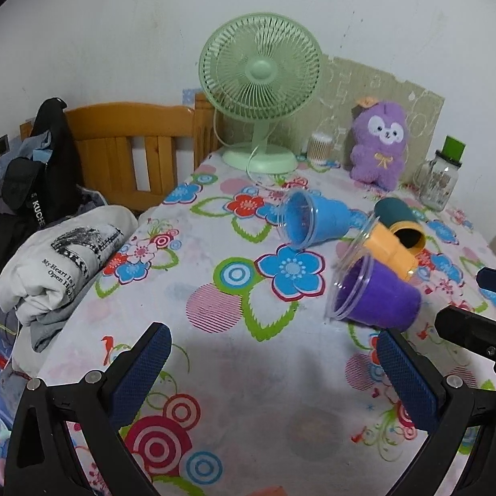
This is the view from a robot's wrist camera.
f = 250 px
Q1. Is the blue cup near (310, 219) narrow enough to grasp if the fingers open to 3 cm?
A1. nope

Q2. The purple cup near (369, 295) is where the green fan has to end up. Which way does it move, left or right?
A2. right

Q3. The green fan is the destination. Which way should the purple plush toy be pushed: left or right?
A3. left

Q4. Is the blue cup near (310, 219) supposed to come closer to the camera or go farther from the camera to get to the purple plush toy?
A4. farther

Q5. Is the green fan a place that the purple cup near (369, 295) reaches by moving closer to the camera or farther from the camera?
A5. farther

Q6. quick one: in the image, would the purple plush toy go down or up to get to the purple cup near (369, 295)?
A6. down

